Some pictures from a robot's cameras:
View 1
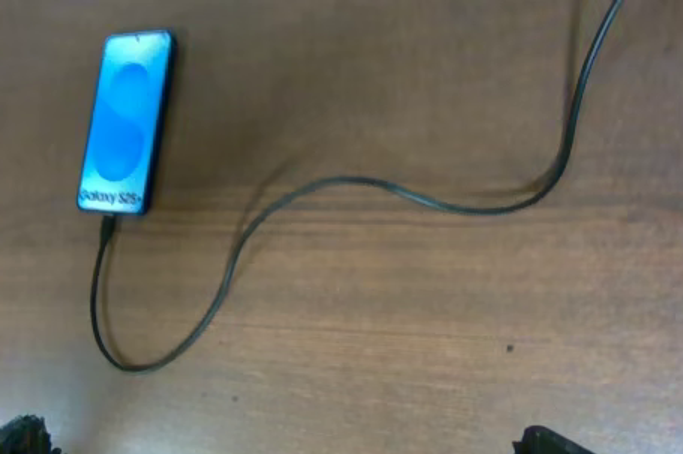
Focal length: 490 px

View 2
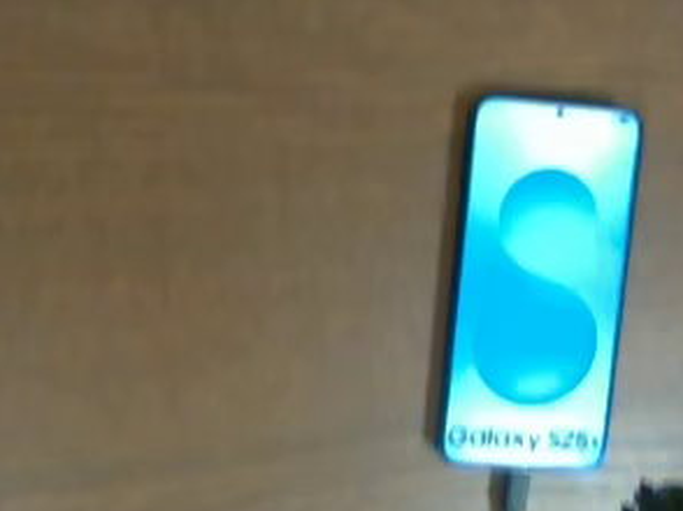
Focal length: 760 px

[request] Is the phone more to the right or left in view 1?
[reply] Left
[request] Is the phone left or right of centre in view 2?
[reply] Right
